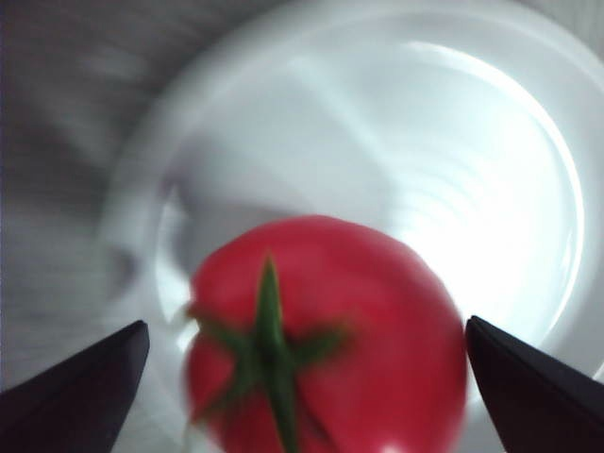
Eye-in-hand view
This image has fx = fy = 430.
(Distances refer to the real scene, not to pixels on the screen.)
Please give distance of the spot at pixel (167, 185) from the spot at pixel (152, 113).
23 mm

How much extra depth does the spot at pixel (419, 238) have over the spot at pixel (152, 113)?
22 mm

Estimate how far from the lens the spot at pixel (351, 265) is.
110 mm

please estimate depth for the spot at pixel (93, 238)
149 mm

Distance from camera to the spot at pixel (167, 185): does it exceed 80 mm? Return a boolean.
True

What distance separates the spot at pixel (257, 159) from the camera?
139 mm

